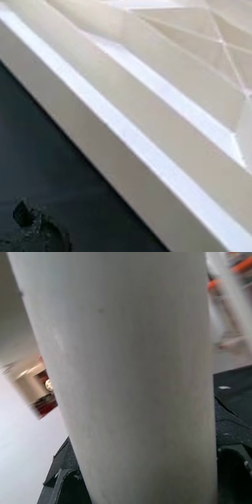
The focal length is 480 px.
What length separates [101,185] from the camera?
283 mm

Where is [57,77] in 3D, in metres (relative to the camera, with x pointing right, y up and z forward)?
(-0.042, 0.030, 0.319)

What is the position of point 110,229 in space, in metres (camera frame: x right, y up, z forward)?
(-0.008, -0.054, 0.254)

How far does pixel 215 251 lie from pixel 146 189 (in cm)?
5.5

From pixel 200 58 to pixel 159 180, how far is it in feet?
0.614

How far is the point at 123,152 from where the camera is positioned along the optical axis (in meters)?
0.263

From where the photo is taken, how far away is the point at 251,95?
1.108ft

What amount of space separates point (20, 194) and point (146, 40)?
0.192 m

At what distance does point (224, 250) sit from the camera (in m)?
0.204

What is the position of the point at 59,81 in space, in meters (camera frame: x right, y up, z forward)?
(-0.041, 0.028, 0.317)

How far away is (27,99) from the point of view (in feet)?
1.159

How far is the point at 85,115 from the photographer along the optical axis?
0.293 m

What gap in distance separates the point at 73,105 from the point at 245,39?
0.218 meters

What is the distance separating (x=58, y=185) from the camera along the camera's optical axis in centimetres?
27.9

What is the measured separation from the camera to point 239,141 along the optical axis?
318 millimetres

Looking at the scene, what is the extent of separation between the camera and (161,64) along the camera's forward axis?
39.2 cm
